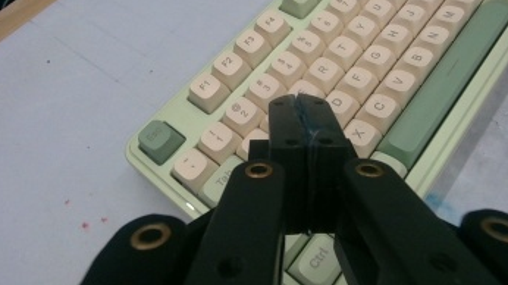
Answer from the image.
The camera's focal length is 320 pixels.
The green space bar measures 1.7 cm across.
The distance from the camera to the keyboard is 17.8 cm.
